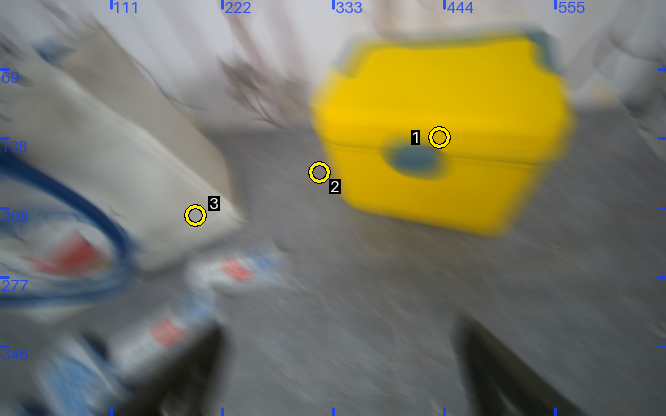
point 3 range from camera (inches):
13.3
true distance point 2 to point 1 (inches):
9.5
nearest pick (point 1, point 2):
point 1
